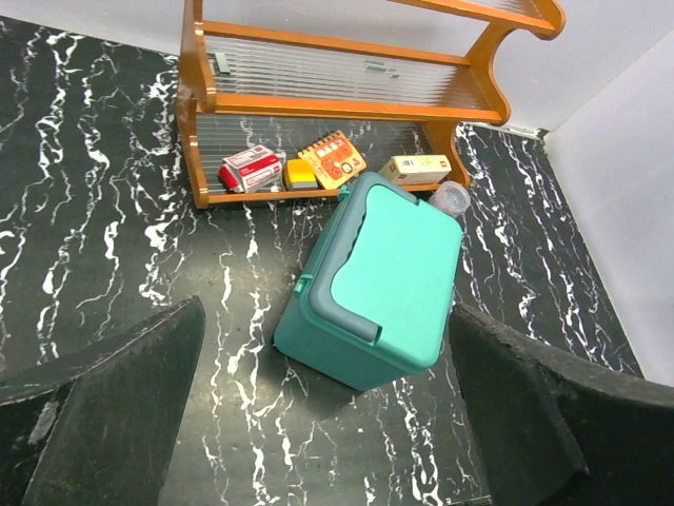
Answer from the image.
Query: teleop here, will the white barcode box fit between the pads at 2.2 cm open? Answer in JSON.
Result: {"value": false}
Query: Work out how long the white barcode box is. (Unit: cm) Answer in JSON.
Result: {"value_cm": 12}
